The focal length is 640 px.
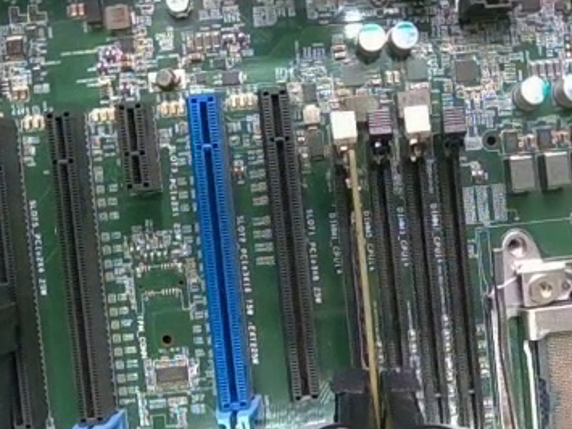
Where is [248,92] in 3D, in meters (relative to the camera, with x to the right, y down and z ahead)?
(-0.011, -0.037, 0.191)

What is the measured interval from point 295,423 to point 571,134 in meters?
0.12

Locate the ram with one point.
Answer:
(366, 284)

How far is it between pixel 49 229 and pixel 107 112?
0.04 meters

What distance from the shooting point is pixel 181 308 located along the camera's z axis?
0.637 feet

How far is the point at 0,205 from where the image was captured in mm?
187

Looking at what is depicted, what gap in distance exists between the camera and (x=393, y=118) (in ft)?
0.61

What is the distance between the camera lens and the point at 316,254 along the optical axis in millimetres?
191

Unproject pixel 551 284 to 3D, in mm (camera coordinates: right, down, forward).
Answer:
(78, 21, 180)

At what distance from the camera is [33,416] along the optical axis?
0.620ft

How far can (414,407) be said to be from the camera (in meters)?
0.13

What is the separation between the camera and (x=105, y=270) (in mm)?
195

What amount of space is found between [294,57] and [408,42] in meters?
0.03

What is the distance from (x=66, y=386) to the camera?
0.647ft
